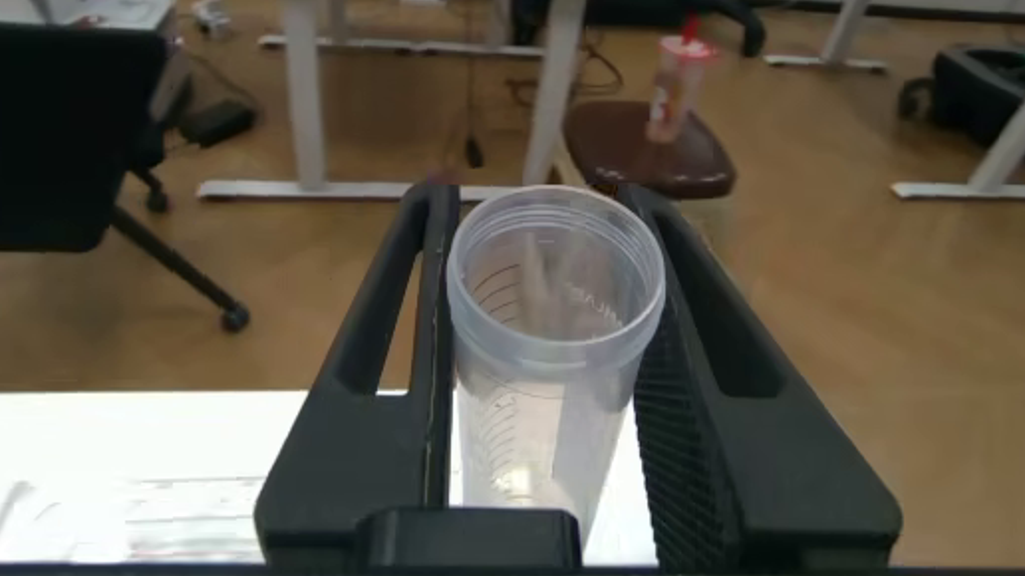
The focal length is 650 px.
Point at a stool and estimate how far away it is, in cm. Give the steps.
Pixel: (606, 157)
Endpoints: (565, 120), (729, 194)
Span in pixels = √((729 − 565)² + (194 − 120)²) = 180 px
Actual span ≈ 33.1 cm
Distance from the camera = focal length × actual span / span in pixels = 650 × 33.1 / 180 = 119.5 cm
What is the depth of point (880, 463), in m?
1.241
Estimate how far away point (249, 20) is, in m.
2.519
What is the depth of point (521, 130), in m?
2.106
